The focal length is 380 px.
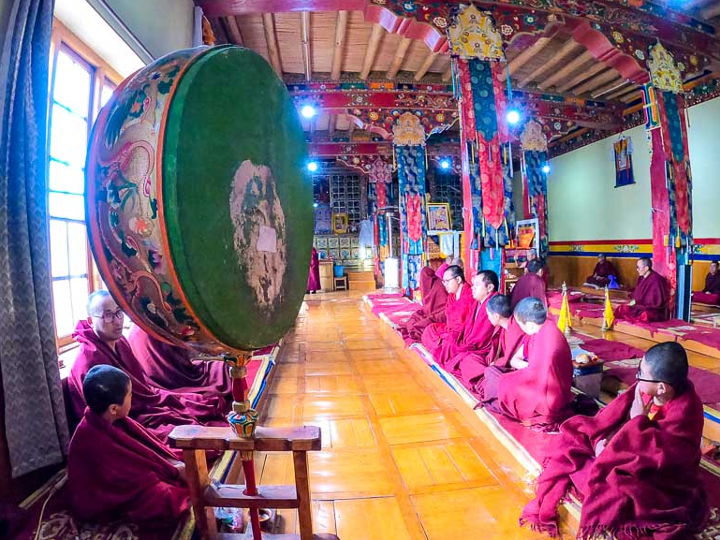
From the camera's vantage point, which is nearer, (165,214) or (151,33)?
(165,214)

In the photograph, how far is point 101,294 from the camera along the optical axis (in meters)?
2.41

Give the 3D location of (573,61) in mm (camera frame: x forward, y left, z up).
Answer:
(8238, -4216, 4171)

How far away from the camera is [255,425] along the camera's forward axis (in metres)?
1.47

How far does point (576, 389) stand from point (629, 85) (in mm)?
9612

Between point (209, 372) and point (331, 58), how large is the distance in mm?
6534

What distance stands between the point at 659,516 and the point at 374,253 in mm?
11678

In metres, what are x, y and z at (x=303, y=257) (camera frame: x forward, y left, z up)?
(1.78, 0.27, 0.05)

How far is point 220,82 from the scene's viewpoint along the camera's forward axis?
3.93 feet

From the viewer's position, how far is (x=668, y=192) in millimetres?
6429

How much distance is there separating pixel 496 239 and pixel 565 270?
394 inches

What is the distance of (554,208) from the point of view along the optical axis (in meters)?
14.4

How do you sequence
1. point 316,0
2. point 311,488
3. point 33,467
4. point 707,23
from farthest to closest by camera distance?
point 707,23
point 316,0
point 311,488
point 33,467

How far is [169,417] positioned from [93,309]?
89cm

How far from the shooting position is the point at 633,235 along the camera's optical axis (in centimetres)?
1114

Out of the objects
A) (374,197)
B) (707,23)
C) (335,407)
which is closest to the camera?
(335,407)

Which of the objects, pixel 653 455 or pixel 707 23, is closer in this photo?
pixel 653 455

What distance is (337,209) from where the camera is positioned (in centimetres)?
1467

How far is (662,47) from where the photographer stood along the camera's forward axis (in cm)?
655

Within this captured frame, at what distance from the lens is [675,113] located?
21.9ft

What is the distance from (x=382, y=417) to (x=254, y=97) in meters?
2.56

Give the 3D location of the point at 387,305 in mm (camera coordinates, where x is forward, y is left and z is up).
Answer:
(8260, -532, -774)
